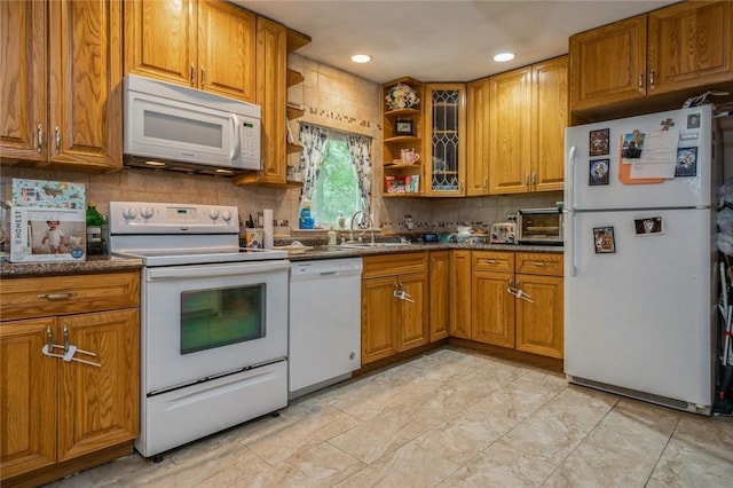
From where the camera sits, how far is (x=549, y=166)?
344 cm

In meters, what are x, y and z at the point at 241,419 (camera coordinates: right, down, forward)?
(-0.63, 0.88, 2.17)

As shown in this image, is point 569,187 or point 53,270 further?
point 569,187

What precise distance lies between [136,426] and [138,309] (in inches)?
20.0

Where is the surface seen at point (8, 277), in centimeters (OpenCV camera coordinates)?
(-128, 12, 154)

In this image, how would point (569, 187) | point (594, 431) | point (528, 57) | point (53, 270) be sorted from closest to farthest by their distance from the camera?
point (53, 270), point (594, 431), point (569, 187), point (528, 57)

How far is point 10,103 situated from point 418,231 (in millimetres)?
3257

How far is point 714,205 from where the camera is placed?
2404 millimetres

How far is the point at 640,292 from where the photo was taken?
2.53 metres

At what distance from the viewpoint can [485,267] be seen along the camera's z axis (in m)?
3.39

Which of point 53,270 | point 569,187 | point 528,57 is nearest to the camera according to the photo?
point 53,270

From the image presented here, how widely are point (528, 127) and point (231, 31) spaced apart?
2.38 metres

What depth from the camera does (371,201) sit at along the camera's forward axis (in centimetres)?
394

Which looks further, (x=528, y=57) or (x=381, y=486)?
(x=528, y=57)

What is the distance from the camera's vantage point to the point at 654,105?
2.93 m

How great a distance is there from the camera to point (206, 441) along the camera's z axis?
6.75 ft

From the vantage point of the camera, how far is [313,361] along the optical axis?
8.46 feet

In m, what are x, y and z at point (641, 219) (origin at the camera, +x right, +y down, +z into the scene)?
(1.59, -0.14, 2.50)

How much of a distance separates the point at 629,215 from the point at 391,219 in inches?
80.4

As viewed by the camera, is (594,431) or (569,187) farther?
(569,187)

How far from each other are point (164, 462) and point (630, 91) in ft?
10.9

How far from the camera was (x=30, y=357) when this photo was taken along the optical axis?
161 cm

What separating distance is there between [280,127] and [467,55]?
162 centimetres
